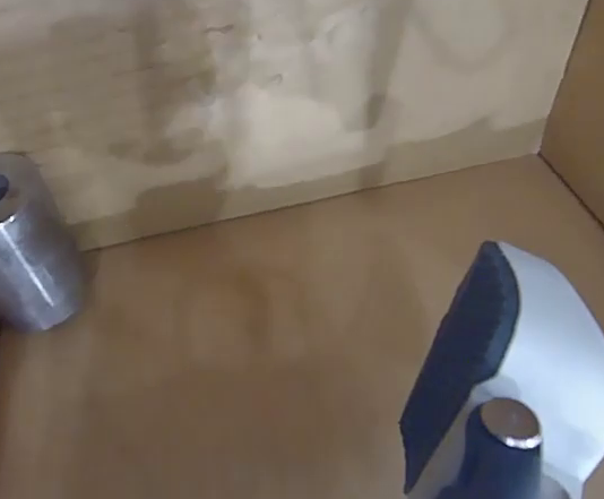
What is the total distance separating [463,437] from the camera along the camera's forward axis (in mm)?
79

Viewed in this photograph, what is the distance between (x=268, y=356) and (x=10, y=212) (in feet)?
0.318

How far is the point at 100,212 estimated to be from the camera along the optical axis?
8.21 inches

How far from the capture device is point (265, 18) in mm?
170

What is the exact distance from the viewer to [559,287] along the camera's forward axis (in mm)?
96

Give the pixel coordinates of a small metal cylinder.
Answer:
(10, 250)

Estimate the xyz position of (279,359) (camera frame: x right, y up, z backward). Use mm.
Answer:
(-9, -39, -188)

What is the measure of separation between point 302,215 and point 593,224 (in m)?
0.109

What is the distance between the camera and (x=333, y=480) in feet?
0.539

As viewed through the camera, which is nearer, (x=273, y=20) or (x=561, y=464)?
(x=561, y=464)

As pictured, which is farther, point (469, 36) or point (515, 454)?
point (469, 36)

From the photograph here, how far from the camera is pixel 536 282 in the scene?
9.6cm

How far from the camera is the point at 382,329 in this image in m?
0.194

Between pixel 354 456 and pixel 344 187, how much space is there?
0.104m

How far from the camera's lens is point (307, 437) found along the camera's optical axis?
0.565 ft

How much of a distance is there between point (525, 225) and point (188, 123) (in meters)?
0.132

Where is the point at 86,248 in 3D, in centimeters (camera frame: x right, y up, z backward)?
(-9.0, -0.3, -21.7)
